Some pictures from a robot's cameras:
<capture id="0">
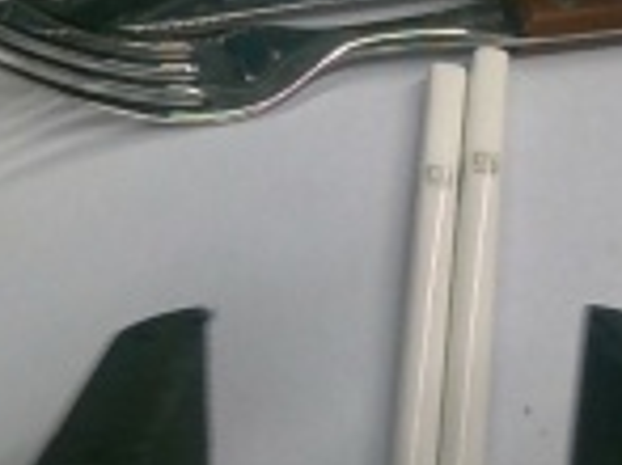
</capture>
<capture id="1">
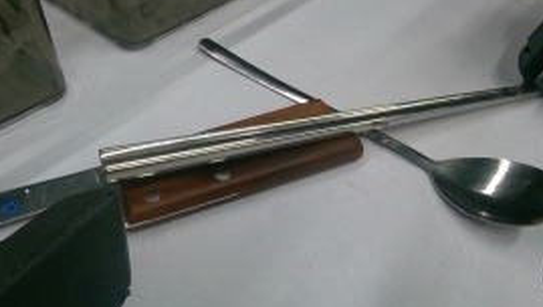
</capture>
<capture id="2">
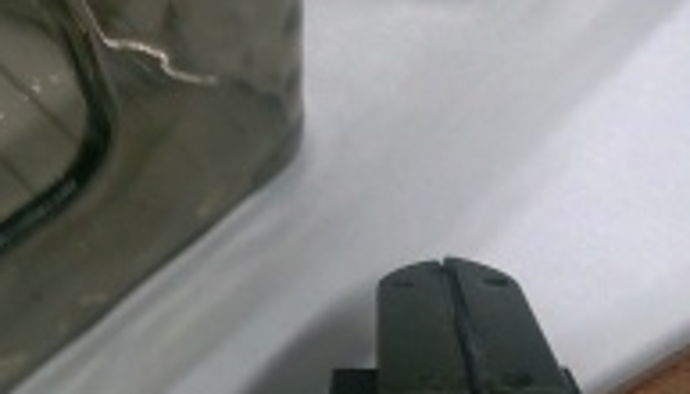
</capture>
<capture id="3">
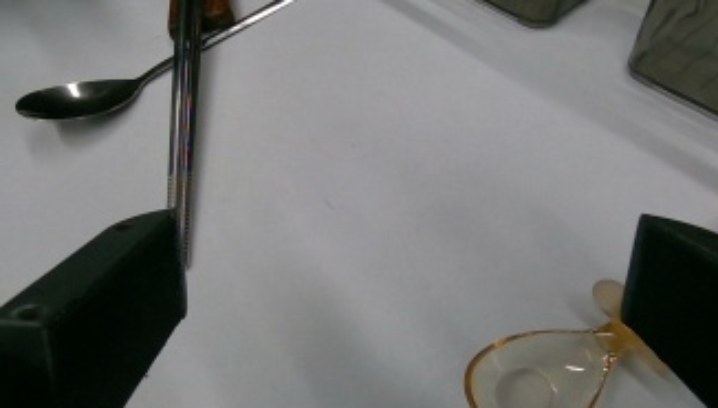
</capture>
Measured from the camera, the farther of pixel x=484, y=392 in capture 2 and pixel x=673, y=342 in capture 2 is pixel x=673, y=342 in capture 2.
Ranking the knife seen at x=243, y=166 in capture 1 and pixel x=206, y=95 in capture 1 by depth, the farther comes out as pixel x=206, y=95 in capture 1.
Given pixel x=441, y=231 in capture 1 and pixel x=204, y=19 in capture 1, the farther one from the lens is pixel x=204, y=19 in capture 1.
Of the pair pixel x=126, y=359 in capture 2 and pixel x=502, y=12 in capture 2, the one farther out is pixel x=502, y=12 in capture 2.
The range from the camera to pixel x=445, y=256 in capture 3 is 15.8 cm.
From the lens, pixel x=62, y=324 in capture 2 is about 10.7 cm away.
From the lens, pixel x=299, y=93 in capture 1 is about 21.7 cm away.
